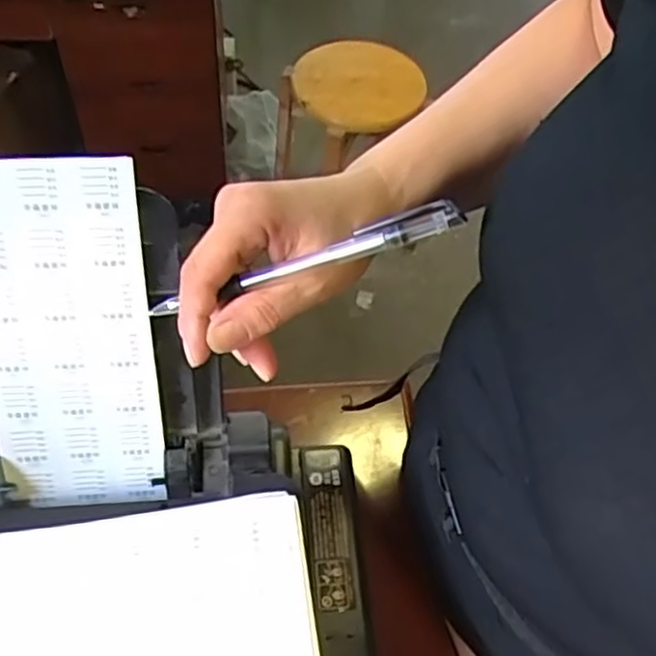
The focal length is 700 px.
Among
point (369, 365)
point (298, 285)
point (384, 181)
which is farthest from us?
point (369, 365)

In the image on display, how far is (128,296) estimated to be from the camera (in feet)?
1.424

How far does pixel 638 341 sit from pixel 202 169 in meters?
1.436

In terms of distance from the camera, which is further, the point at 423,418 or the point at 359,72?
the point at 359,72

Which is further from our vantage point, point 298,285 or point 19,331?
point 19,331

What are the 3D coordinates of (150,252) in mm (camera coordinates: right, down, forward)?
(-110, -47, 432)

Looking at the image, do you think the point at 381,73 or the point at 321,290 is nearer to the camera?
the point at 321,290

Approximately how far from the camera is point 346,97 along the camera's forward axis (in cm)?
141.0

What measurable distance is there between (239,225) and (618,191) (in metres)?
0.163

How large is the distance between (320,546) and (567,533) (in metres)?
0.256

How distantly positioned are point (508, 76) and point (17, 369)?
348mm

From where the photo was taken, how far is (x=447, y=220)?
12.13 inches

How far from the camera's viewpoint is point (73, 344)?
1.463ft

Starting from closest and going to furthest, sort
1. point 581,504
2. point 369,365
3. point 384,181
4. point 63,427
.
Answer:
point 581,504, point 384,181, point 63,427, point 369,365

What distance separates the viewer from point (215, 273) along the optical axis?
324 millimetres

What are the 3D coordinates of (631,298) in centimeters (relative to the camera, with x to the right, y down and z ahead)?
(10.6, -1.0, 24.6)

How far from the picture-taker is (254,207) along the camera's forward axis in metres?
0.328

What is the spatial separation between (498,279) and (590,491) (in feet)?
0.332

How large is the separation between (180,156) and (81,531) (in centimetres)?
121.9

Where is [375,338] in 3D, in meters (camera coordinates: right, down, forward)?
(0.045, 0.010, 0.659)

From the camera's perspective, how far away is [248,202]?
0.329m

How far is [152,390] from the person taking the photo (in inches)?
18.45

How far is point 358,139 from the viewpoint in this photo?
141.7cm
